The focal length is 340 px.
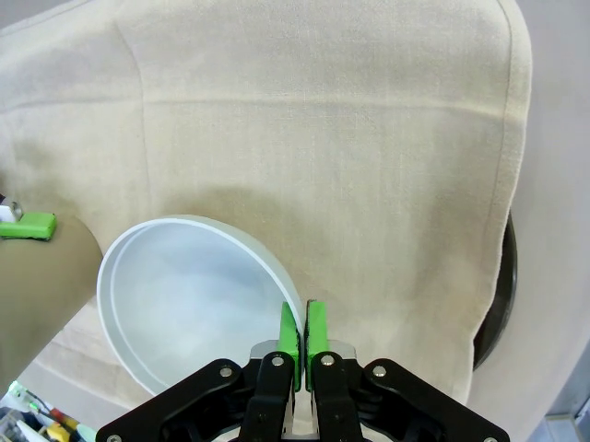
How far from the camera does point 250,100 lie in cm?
16.3

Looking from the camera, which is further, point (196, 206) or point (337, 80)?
point (196, 206)

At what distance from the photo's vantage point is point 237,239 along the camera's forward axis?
0.463ft

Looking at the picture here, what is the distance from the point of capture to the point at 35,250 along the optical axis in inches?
6.74

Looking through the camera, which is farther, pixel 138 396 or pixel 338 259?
pixel 138 396

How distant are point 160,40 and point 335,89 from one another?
0.107 m

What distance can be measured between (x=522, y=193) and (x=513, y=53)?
70 mm

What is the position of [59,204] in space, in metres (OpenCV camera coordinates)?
(-0.193, -0.023, 0.238)

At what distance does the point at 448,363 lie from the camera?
18.2 cm

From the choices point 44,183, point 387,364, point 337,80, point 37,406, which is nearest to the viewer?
point 387,364

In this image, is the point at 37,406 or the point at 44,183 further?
the point at 37,406

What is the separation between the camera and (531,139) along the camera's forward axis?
0.129 m

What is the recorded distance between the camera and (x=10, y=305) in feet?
0.452

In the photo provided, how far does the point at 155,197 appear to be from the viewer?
203 mm

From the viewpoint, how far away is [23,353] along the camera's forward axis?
0.144 meters

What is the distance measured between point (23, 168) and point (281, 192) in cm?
25.7

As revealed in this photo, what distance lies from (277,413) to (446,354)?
14.5 cm

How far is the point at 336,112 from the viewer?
0.503 ft

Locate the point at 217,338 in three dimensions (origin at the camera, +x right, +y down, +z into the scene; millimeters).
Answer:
(-42, 63, 188)

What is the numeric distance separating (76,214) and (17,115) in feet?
0.409

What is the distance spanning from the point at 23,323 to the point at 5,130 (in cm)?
21.9

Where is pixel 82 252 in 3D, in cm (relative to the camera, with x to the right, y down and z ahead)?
(-14.9, 1.5, 21.3)

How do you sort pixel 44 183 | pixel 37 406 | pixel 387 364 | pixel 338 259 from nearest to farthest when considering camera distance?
1. pixel 387 364
2. pixel 338 259
3. pixel 44 183
4. pixel 37 406
